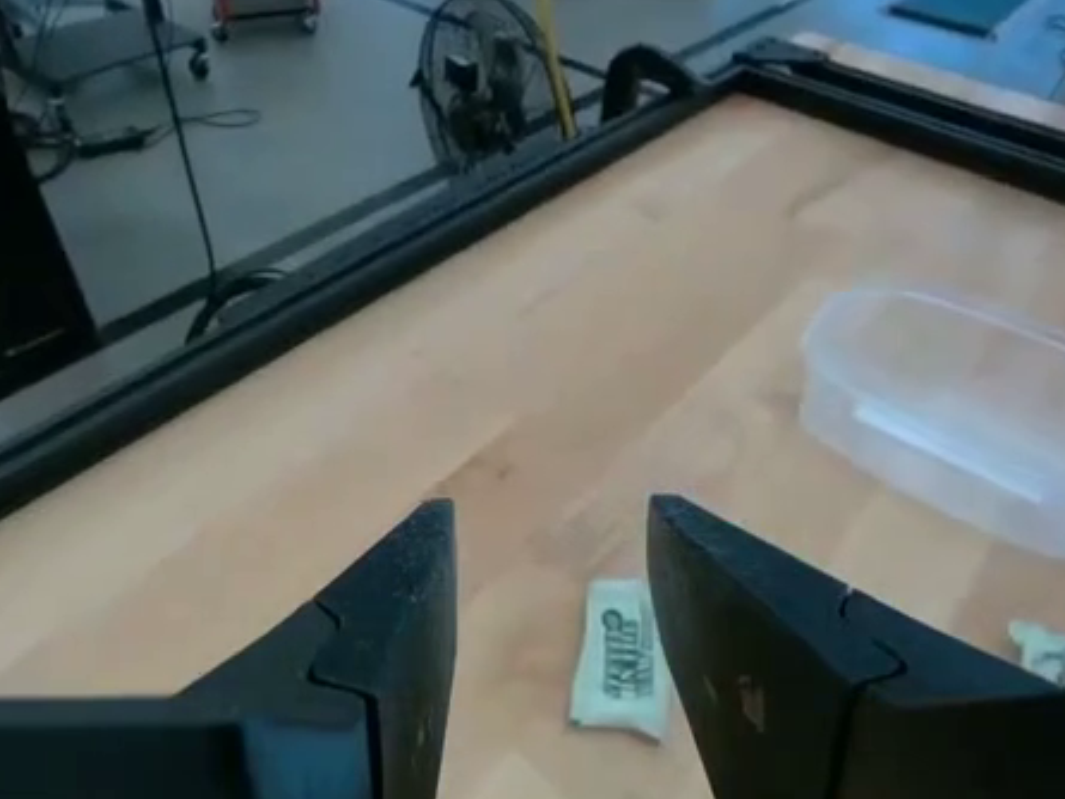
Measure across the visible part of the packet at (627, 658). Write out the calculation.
Real size ≈ 5.6 cm
Opposite edges: (616, 730), (640, 578)
Size in pixels = √((640 − 616)² + (730 − 578)²) = 154 px
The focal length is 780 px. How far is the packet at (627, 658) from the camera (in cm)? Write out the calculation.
Depth = focal length × real size / size in pixels = 780 × 5.6 / 154 = 28.4 cm
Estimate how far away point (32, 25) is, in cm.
257.4
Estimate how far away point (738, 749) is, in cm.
7.8
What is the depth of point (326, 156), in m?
2.273
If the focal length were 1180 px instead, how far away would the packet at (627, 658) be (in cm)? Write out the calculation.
Depth = focal length × real size / size in pixels = 1180 × 5.6 / 154 = 42.9 cm
